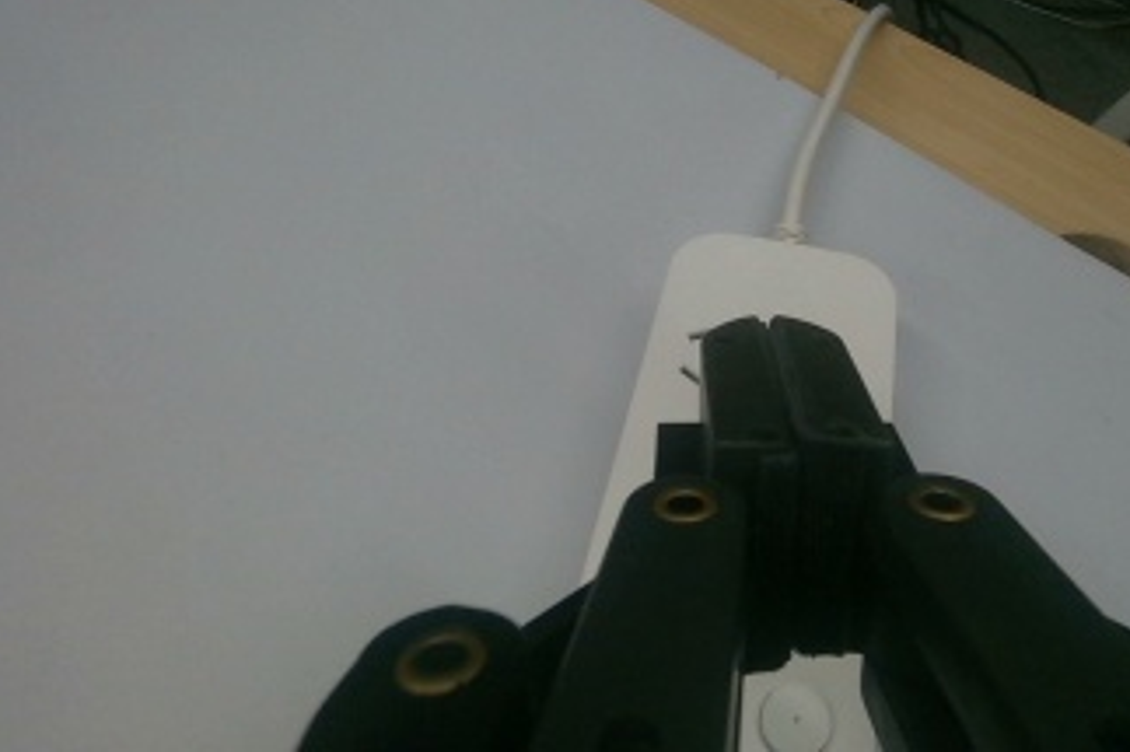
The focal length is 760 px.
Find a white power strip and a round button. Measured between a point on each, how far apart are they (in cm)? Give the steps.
White power strip: at (736, 274), depth ≈ 22.1 cm
Round button: at (792, 708), depth ≈ 15.4 cm
Gap in the image plane ≈ 9.3 cm
Depth gap = 22.1 − 15.4 = 6.7 cm
Total distance = √(gap in the image plane² + depth gap²) = √(9.3² + 6.7²) = 11.5 cm
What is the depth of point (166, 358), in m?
0.233
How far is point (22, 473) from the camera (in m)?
0.209
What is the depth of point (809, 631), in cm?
7.9
